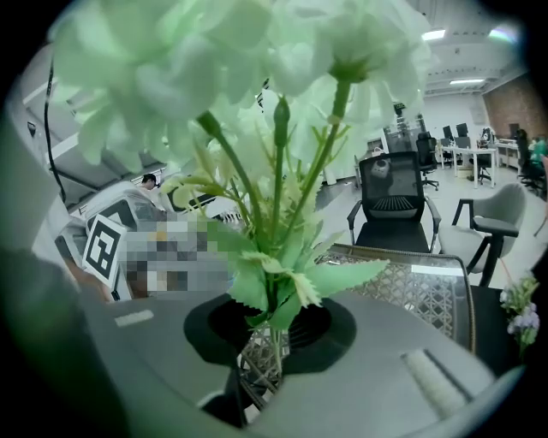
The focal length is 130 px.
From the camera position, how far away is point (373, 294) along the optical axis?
29.6 cm

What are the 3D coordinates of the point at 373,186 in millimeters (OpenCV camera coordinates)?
(781, -229, 859)

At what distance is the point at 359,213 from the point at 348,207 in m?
0.449

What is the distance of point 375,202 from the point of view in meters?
0.875

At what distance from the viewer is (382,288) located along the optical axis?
0.298m

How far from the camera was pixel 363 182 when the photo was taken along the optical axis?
0.911m

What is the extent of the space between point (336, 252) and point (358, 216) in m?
1.959

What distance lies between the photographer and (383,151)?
2.559 meters

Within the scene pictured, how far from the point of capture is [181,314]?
0.431 m

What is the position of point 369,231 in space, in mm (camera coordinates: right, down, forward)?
(730, 126, 861)

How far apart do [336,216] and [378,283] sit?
2261mm

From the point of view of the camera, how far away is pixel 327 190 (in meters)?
3.224

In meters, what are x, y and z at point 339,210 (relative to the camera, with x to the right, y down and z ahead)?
(1.356, -0.088, 2.526)

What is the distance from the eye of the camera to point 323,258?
54.0cm

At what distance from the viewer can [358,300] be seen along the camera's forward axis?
303 mm

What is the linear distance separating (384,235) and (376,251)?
18.79 inches
